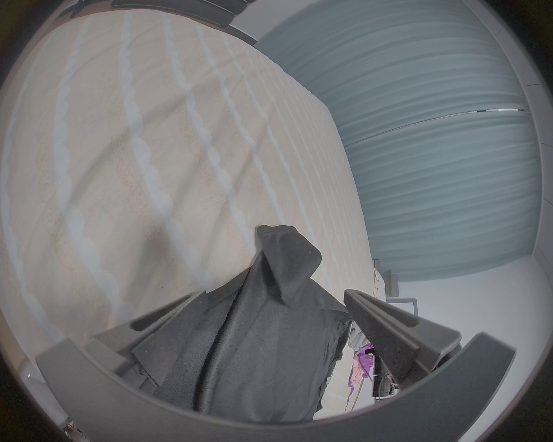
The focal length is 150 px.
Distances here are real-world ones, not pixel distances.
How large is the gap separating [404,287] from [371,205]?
110.0 centimetres

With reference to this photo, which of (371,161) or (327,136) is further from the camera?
(371,161)

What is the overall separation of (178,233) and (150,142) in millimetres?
94

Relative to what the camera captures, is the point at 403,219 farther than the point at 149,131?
Yes

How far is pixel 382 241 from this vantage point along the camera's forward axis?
55.08 inches

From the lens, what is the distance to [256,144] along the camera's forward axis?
227 millimetres

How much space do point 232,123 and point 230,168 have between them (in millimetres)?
79

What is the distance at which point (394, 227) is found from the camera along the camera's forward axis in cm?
126.8

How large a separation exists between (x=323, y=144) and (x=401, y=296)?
1.820 metres

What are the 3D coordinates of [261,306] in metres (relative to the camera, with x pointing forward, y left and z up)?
(0.176, 0.018, -0.111)

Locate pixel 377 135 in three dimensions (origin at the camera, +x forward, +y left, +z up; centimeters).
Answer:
(103.6, -88.9, 74.2)

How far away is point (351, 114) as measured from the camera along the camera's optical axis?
3.505 ft

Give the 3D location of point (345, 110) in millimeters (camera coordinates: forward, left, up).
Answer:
(1080, -633, 996)

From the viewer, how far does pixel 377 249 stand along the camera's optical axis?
1.474 metres

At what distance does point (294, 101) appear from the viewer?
16.27 inches

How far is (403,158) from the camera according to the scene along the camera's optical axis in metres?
0.988

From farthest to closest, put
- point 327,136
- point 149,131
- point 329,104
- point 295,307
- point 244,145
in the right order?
point 329,104, point 327,136, point 295,307, point 244,145, point 149,131

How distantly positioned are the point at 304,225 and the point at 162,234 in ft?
0.817

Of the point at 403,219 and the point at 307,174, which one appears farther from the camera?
the point at 403,219

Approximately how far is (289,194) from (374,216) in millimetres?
1451

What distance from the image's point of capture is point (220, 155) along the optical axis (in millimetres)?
171

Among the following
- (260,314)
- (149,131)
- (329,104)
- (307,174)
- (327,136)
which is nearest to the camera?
(149,131)

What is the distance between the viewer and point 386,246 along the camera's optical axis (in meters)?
1.392
